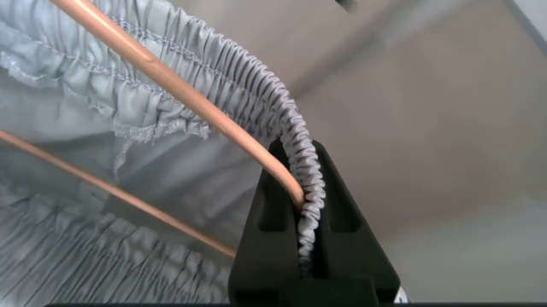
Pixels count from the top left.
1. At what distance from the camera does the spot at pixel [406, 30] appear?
113.9 cm
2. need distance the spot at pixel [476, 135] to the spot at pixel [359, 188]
45.1 cm
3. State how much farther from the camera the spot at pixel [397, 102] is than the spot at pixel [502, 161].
24.0 cm
